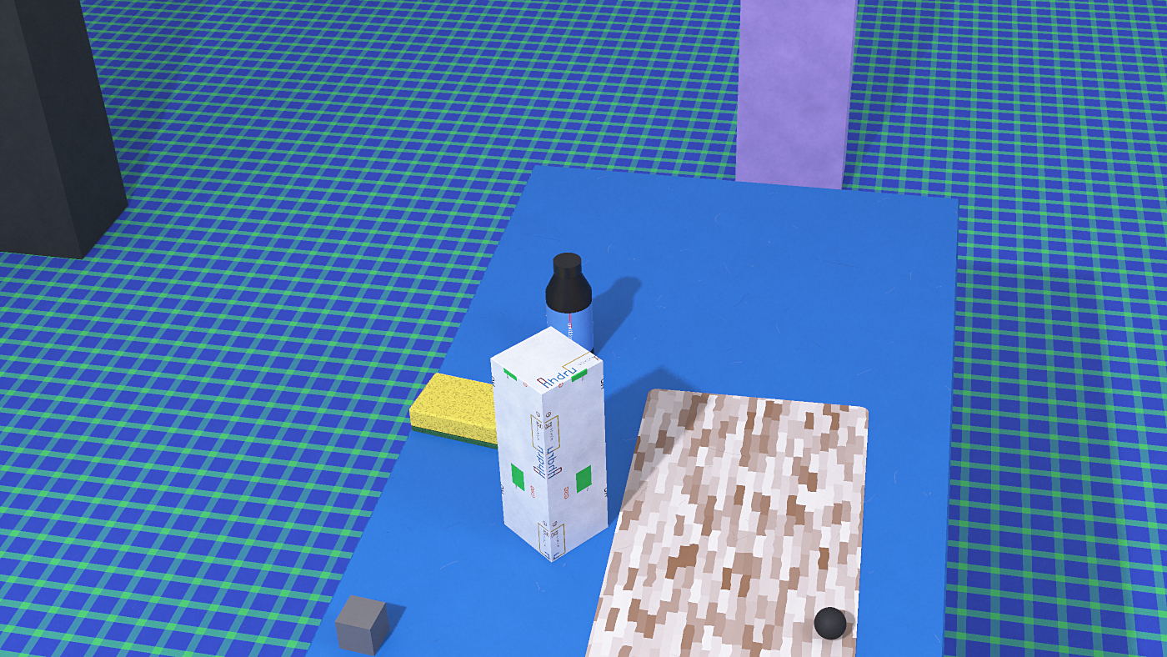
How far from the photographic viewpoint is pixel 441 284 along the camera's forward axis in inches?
115.05

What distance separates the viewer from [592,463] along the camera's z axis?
4.665 ft

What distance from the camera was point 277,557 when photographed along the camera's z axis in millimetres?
2344

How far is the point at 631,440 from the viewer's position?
1586 millimetres

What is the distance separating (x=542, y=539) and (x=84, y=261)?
1869 mm

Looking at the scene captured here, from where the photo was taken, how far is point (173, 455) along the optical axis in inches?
100.16

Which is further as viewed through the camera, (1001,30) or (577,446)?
(1001,30)

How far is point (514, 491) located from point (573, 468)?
72 mm

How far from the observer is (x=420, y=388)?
105.06 inches

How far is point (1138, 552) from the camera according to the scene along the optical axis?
7.529 ft

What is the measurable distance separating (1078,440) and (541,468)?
1396mm

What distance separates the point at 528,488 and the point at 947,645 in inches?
38.20

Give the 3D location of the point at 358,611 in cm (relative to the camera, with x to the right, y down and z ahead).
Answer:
(-19.7, 24.8, 135.9)

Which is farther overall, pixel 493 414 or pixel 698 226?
pixel 698 226

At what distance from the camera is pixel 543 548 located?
1.449m

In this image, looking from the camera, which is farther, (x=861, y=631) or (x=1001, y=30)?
(x=1001, y=30)

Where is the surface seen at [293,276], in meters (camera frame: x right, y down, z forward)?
(-0.554, -0.099, 2.961)
